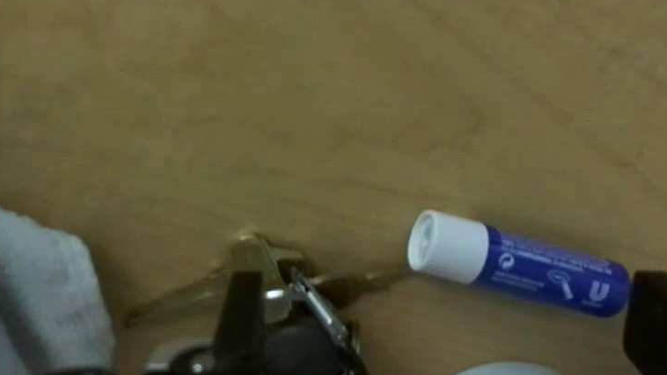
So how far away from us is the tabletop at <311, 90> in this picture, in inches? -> 7.4
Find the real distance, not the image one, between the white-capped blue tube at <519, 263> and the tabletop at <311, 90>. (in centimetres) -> 8.0
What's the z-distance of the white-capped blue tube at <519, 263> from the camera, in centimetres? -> 20.1
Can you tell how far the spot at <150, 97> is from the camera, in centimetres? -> 18.5
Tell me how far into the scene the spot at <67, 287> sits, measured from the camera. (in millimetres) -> 187
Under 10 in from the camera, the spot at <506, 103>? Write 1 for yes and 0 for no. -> 1
